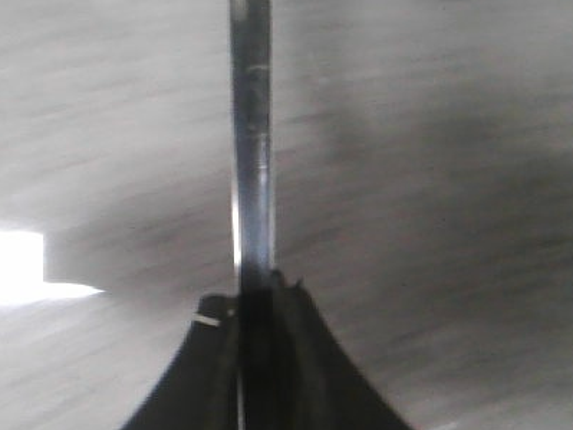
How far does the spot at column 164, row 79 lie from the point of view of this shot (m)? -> 0.151 m
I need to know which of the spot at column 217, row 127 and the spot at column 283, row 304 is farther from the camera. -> the spot at column 217, row 127
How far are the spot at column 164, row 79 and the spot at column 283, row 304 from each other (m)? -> 0.066 m
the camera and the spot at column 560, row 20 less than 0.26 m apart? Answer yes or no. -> yes
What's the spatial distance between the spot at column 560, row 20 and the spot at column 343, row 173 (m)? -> 0.056 m
